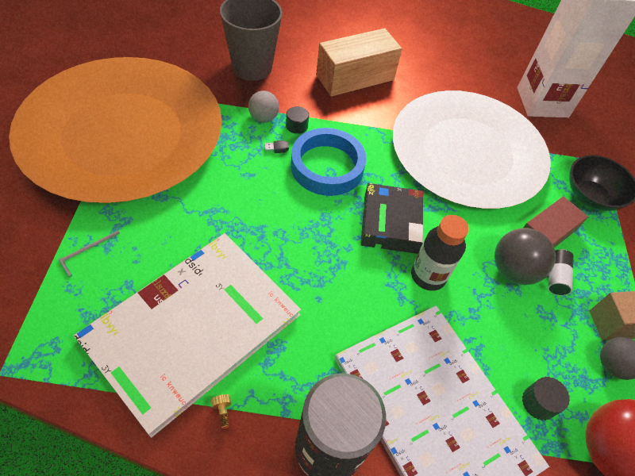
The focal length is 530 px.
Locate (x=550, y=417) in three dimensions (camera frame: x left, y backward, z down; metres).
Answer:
(-0.238, -0.541, 0.184)

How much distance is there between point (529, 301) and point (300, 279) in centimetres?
27.1

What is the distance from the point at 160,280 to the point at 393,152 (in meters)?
0.360

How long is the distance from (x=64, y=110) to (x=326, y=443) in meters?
0.577

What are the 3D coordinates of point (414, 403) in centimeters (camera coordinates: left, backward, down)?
(-9.8, -53.2, 16.6)

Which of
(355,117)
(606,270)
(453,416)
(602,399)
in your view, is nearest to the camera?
(453,416)

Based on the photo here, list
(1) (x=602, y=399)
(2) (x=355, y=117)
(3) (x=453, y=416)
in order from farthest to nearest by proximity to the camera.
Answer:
(2) (x=355, y=117) → (1) (x=602, y=399) → (3) (x=453, y=416)

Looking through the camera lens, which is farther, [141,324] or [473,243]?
[473,243]

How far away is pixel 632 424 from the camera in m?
0.479

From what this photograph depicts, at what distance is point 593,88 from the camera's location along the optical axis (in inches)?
33.81

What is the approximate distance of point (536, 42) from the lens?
916 mm

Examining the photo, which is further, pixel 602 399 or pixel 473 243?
pixel 473 243

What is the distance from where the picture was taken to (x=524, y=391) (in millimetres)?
562

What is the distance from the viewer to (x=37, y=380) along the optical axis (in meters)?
0.524

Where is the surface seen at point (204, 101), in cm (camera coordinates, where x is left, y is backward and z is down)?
(15.7, -73.6, -18.9)

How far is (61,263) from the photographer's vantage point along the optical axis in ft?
1.949

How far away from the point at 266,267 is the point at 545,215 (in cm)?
35.3

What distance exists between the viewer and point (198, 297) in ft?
1.882

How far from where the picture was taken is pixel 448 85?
0.831m

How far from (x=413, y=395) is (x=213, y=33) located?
63.9 centimetres

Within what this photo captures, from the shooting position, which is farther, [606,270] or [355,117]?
[355,117]

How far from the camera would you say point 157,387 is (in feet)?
1.695

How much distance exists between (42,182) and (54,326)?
0.606 feet
